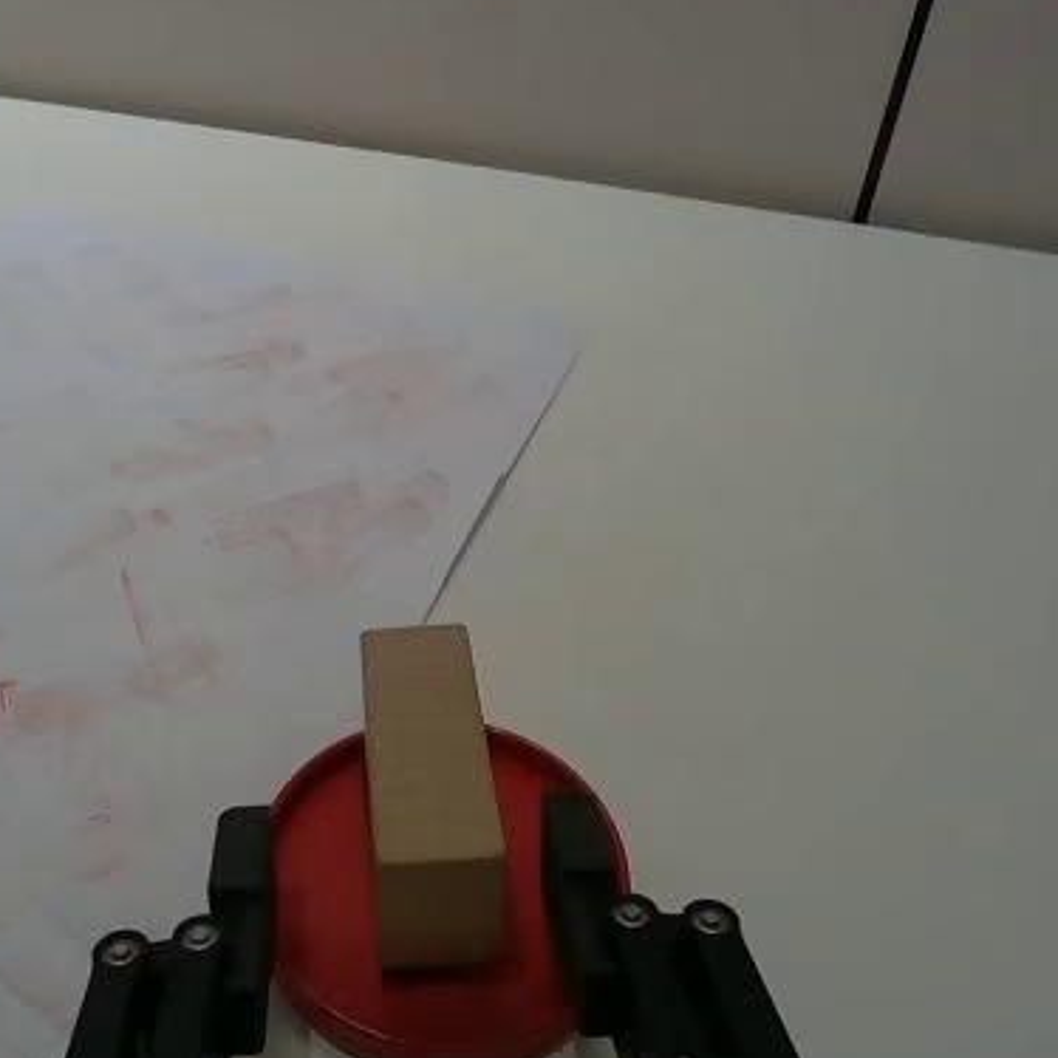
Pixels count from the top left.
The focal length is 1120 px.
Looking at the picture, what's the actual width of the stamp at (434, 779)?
1.9 cm
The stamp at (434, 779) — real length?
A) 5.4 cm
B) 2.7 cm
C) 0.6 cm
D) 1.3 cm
A)
